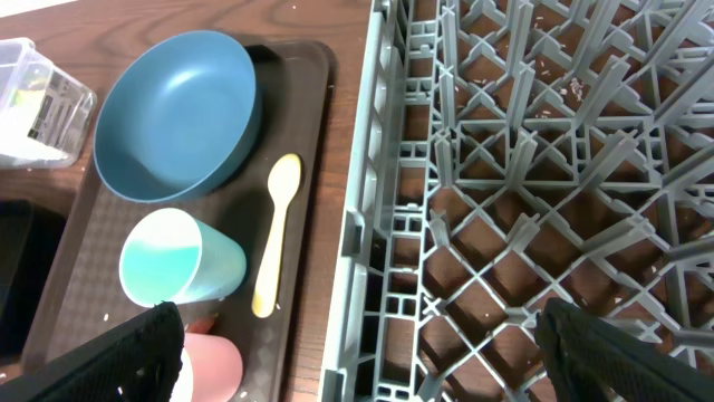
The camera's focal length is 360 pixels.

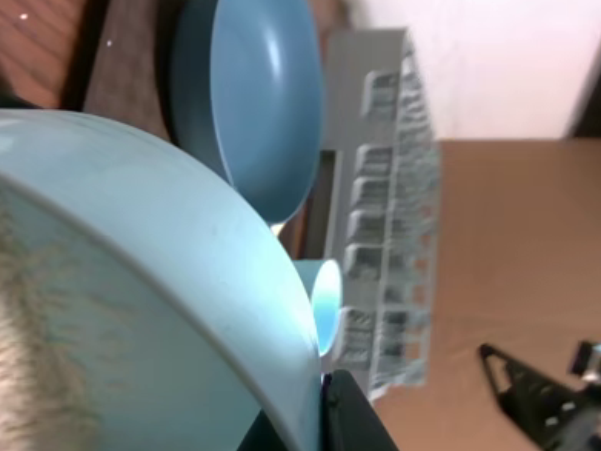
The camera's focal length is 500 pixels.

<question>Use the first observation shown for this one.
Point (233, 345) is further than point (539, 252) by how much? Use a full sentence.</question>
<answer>Point (233, 345) is farther from the camera than point (539, 252) by 1.7 inches.</answer>
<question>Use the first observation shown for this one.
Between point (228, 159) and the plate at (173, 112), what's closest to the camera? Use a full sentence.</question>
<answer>Between point (228, 159) and the plate at (173, 112), the one more in the foreground is point (228, 159).</answer>
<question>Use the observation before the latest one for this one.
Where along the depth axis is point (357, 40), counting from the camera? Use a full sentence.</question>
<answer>Seen from the camera, point (357, 40) lies at a depth of 15.7 inches.</answer>
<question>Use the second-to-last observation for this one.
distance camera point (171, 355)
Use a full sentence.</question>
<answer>The z-distance from the camera to point (171, 355) is 3.6 inches.</answer>
